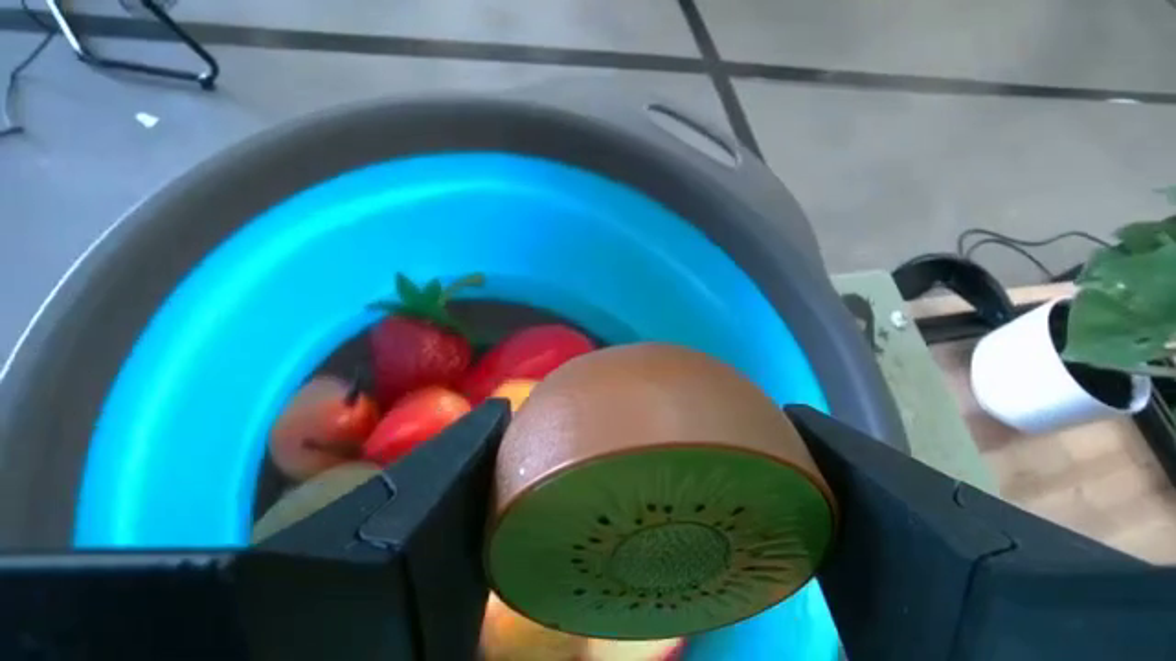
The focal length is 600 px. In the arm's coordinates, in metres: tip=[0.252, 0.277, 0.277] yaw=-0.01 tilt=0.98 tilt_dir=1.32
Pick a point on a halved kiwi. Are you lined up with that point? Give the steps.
Halved kiwi: pixel (664, 524)
Spot straight below the gripper: (646, 438)
Offset right in the picture ≈ -0.009 m (measured parallel to the ground, though from here the point appears right of the landing spot)
Offset up in the picture ≈ -0.022 m
Picture right, in the arm's axes = (cos(yaw), sin(yaw)) = (cos(-0.01), sin(-0.01)) = (1.000, -0.010)
Picture up, in the arm's axes = (-sin(yaw), cos(yaw)) = (0.010, 1.000)
Move = offset right × picture right + offset up × picture up = -0.009 × (1.000, -0.010) + (-0.022) × (0.010, 1.000) = (-0.009, -0.022) m
Target = tip + move = (0.252, 0.277) + (-0.009, -0.022) = (0.243, 0.255) m
Length of the move = √((-0.009)² + (-0.022)²) = 0.024 m
Lined up (within 0.02 m)? 0.024 ≥ 0.02, so no
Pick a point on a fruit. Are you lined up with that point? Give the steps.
Fruit: pixel (430, 406)
Spot straight below the gripper: (646, 438)
Offset right in the picture ≈ -0.035 m
Offset up in the picture ≈ 0.032 m
Picture right, in the arm's axes = (cos(yaw), sin(yaw)) = (cos(-0.01), sin(-0.01)) = (1.000, -0.010)
Picture up, in the arm's axes = (-sin(yaw), cos(yaw)) = (0.010, 1.000)
Move = offset right × picture right + offset up × picture up = -0.035 × (1.000, -0.010) + 0.032 × (0.010, 1.000) = (-0.035, 0.032) m
Target = tip + move = (0.252, 0.277) + (-0.035, 0.032) = (0.217, 0.309) m
Length of the move = √((-0.035)² + 0.032²) = 0.047 m
Lined up (within 0.02 m)? 0.047 ≥ 0.02, so no
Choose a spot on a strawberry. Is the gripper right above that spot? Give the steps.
Strawberry: pixel (423, 349)
Spot straight below the gripper: (646, 438)
Offset right in the picture ≈ -0.041 m
Offset up in the picture ≈ 0.054 m
Picture right, in the arm's axes = (cos(yaw), sin(yaw)) = (cos(-0.01), sin(-0.01)) = (1.000, -0.010)
Picture up, in the arm's axes = (-sin(yaw), cos(yaw)) = (0.010, 1.000)
Move = offset right × picture right + offset up × picture up = -0.041 × (1.000, -0.010) + 0.054 × (0.010, 1.000) = (-0.040, 0.054) m
Target = tip + move = (0.252, 0.277) + (-0.040, 0.054) = (0.212, 0.331) m
Length of the move = √((-0.040)² + 0.054²) = 0.067 m
Lined up (within 0.02 m)? 0.067 ≥ 0.02, so no
